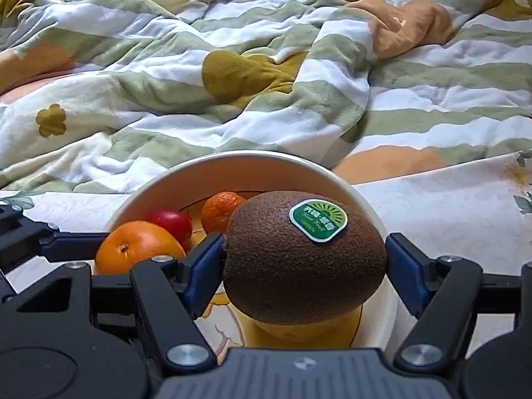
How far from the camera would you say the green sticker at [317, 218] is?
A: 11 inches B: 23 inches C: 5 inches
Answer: C
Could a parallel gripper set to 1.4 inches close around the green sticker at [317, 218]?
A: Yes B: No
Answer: A
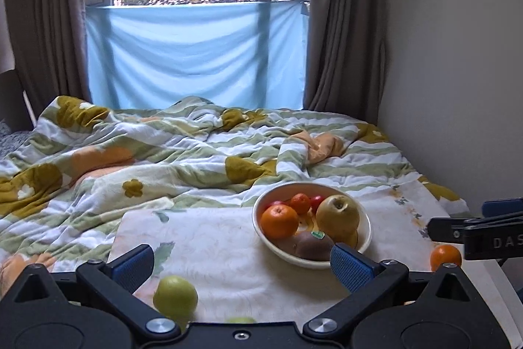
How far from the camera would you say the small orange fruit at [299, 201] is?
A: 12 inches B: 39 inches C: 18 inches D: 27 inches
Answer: C
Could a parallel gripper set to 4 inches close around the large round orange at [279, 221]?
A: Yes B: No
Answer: A
